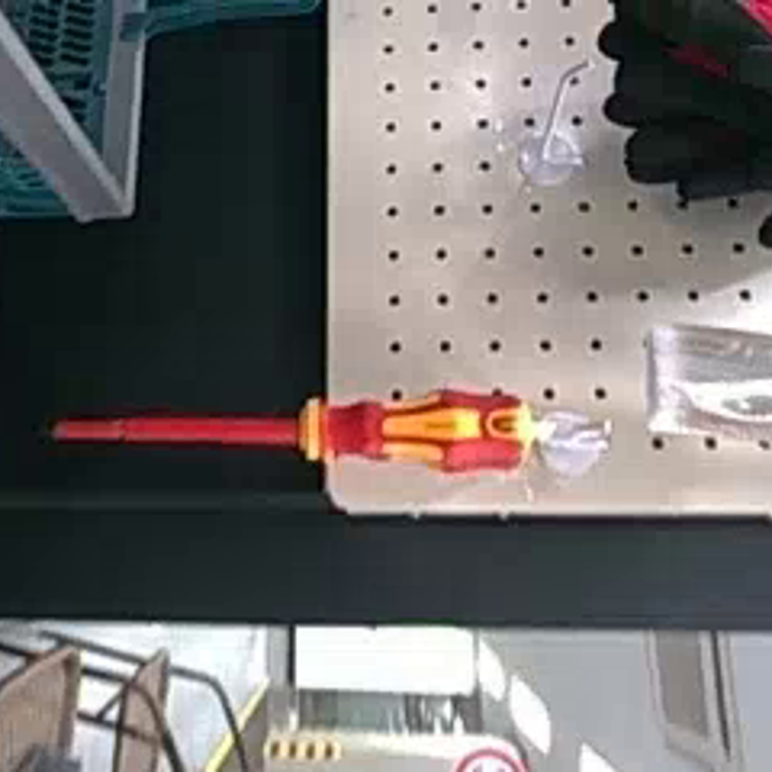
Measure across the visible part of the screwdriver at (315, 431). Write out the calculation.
Physical span ≈ 21.3 cm
Edge pixels: (53, 431), (535, 431)
Span in pixels = 535 − 53 = 482 px
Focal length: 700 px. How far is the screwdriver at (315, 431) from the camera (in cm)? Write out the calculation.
Depth = focal length × physical span ÷ span in pixels = 700 × 21.3 ÷ 482 = 30.9 cm
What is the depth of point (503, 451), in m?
0.31
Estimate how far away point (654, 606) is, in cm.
39.6
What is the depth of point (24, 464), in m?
0.47
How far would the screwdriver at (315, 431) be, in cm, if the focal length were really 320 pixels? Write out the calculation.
Depth = focal length × physical span ÷ span in pixels = 320 × 21.3 ÷ 482 = 14.1 cm
